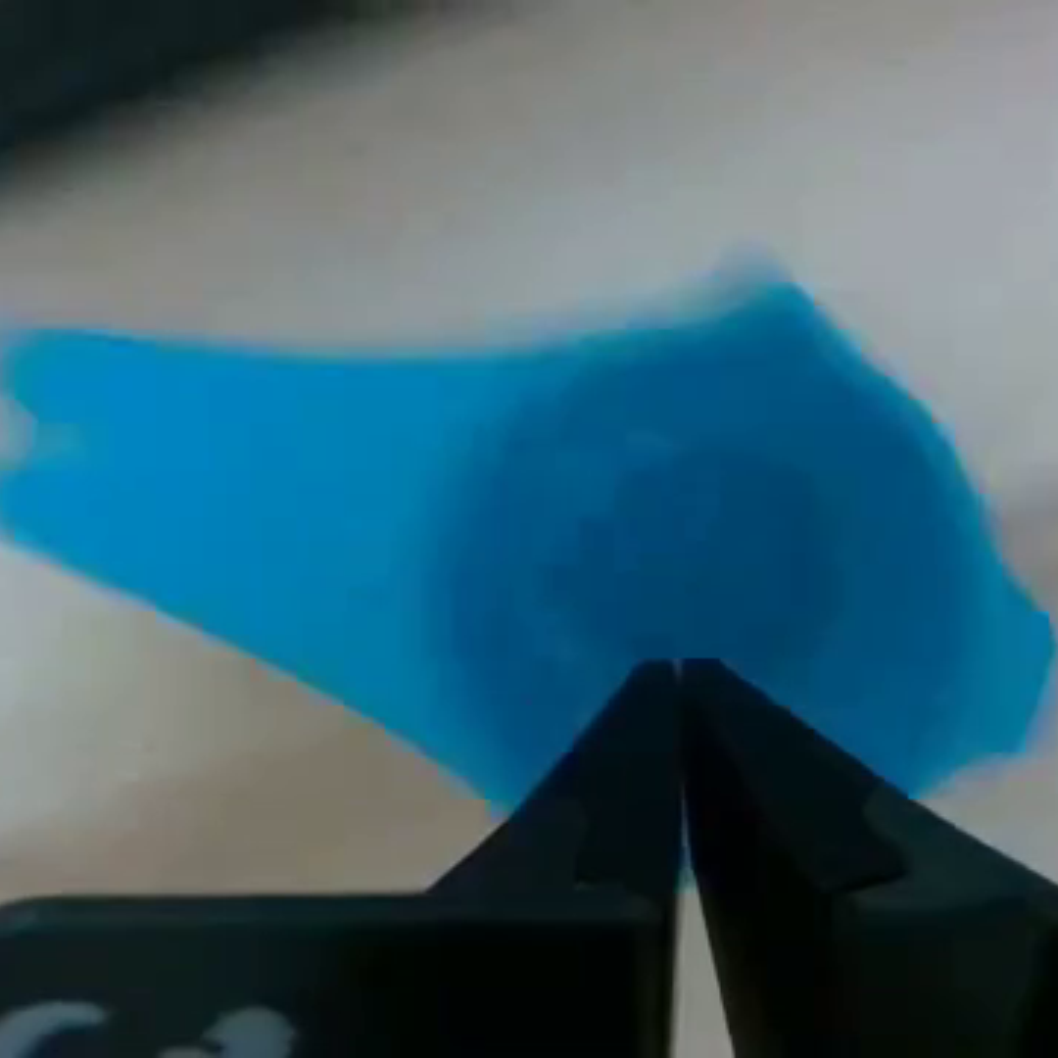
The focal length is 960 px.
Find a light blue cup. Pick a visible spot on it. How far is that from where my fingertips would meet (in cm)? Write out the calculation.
Where the fingertips would meet: at (676, 705), depth ≈ 11.0 cm
Light blue cup: at (650, 559), depth ≈ 13.8 cm
Forward = object depth − fingertip depth = 13.8 − 11.0 = 2.8 cm
Right of the fingertips ≈ -0.1 cm
Down from the fingertips ≈ -1.6 cm
Distance = √(forward² + right² + down²) = √(2.8² + (-0.1)² + (-1.6)²) = 3.2 cm
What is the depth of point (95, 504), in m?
0.152
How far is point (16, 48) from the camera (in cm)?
13.9
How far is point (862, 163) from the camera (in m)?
0.137
